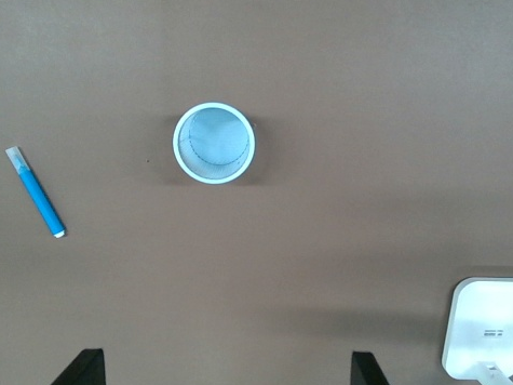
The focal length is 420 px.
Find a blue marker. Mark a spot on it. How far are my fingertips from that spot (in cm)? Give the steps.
Where the fingertips would meet: at (233, 361), depth ~ 16.4 cm
Blue marker: at (14, 154), depth ~ 55.1 cm
Ahead = object depth - fingertip depth = 55.1 - 16.4 = 38.7 cm
Right of the fingertips ~ -31.6 cm
Down from the fingertips ~ -13.3 cm
Total distance = sqrt(ahead**2 + right**2 + down**2) = sqrt(38.7**2 + (-31.6)**2 + (-13.3)**2) = 51.7 cm
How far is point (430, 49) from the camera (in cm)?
53.4
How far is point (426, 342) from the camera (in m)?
0.646
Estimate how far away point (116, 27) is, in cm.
51.7
